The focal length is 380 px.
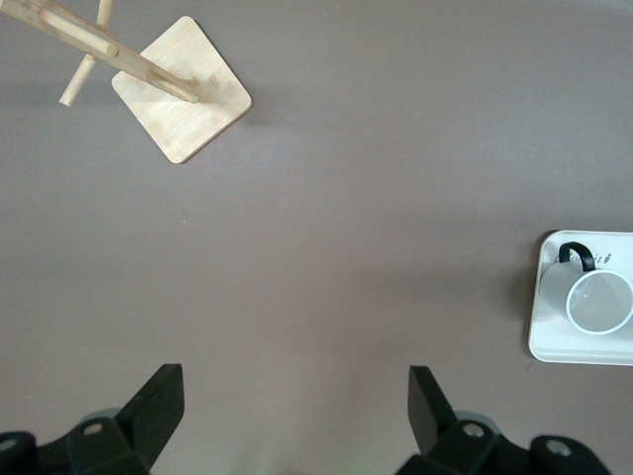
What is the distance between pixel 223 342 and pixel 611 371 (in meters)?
0.658

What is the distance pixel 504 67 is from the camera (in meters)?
0.566

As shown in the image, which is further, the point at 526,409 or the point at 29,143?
the point at 526,409

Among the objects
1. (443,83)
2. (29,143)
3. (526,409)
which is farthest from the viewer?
(526,409)

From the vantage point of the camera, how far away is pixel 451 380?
65.1 centimetres

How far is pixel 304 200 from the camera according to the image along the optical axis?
1.997 ft

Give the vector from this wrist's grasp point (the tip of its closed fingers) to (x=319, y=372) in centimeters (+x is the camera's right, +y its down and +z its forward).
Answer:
(1.1, 16.2, 49.2)

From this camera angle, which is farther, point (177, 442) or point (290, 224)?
point (177, 442)

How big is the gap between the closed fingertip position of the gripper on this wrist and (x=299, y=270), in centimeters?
46.5

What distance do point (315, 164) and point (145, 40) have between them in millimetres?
318

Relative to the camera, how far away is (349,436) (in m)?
0.674

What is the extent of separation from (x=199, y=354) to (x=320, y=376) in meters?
0.213

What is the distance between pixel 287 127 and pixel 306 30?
0.143m

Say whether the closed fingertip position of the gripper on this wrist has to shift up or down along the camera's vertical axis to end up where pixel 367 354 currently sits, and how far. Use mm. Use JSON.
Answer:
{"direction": "down", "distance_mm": 129}

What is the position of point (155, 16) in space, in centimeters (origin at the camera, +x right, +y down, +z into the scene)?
(-24.7, -33.9, 57.1)

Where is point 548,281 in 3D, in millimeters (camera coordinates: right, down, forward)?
(356, 62, 591)

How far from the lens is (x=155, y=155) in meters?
0.606

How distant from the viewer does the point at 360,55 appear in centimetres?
57.0

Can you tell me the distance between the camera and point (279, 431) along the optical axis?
0.678 metres

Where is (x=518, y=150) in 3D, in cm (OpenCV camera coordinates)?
(30.6, -13.9, 58.5)

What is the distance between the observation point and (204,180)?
0.609 metres

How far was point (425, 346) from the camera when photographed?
2.107 ft

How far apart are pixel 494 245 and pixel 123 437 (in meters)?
0.609

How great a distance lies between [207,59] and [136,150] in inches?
7.09

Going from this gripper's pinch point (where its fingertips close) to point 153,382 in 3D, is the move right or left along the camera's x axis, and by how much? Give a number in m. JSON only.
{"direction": "left", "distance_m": 0.047}

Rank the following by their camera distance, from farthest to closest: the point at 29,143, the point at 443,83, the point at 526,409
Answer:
the point at 526,409 > the point at 29,143 > the point at 443,83
